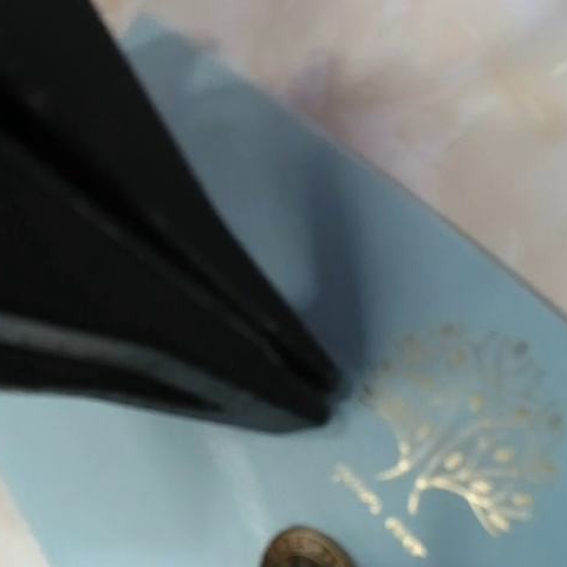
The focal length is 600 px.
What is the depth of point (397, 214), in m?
0.094
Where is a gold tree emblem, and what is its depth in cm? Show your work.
Location: (458, 401)
Endpoints: (364, 400), (553, 449)
Apparent size = sqrt((553 - 364)^2 + (449 - 400)^2) = 195 px
True size: about 2.9 cm
Distance from the camera = focal length * true size / apparent size = 600 * 2.9 / 195 = 8.9 cm
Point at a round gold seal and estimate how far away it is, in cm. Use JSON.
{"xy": [299, 546], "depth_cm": 9.3}
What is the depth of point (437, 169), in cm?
9.2
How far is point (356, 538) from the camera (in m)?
0.090
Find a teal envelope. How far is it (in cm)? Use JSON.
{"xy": [471, 449], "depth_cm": 8.4}
